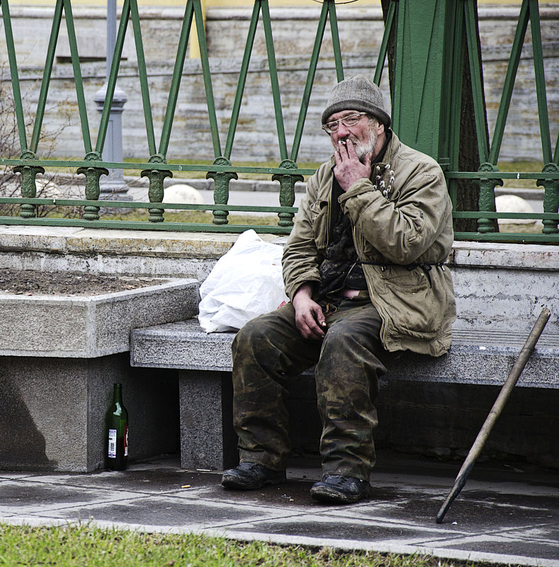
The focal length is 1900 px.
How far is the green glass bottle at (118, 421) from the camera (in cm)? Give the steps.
Endpoints: (117, 383), (116, 470)
True size ≈ 39.8 cm
Size in the image = √((117 - 116)² + (470 - 383)²) = 87 px
Distance = focal length × true size / size in the image = 1900 × 39.8 / 87 = 869.2 cm
